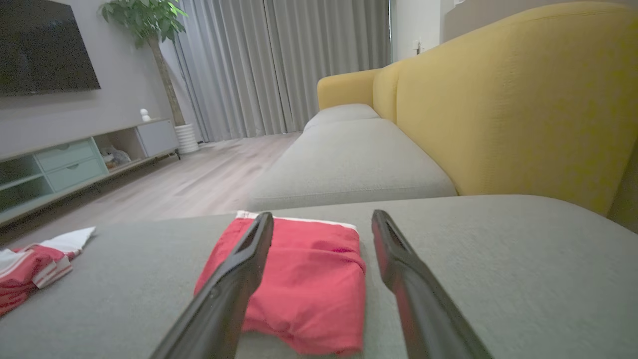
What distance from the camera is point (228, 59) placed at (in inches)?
133.73

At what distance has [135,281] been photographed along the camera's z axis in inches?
12.20

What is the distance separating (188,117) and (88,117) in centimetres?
151.3

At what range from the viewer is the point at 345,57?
3.26 metres

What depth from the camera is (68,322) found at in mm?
260

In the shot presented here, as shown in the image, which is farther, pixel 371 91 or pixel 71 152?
pixel 371 91

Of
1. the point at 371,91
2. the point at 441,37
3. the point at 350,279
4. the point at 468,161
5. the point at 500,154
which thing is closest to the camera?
the point at 350,279

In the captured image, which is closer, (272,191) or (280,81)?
(272,191)

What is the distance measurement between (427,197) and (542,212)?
24.2 centimetres

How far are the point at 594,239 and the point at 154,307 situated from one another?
52.2 cm

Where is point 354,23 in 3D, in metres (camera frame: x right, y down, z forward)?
(0.445, -2.247, 3.094)

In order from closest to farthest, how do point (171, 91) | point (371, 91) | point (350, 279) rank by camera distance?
point (350, 279), point (371, 91), point (171, 91)

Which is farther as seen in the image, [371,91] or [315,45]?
[315,45]

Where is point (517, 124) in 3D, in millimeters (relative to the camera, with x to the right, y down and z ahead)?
(386, -147, 468)

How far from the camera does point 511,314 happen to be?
0.21 m

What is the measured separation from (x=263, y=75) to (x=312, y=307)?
3808 mm

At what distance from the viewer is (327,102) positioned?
2.75m

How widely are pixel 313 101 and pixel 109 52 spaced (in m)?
2.35

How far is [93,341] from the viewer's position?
0.767 feet

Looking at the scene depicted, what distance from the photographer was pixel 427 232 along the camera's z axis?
329 millimetres

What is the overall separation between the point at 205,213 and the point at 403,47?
2446mm

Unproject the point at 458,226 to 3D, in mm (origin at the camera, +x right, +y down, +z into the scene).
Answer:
(191, 36, 336)

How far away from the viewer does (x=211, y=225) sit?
17.23 inches
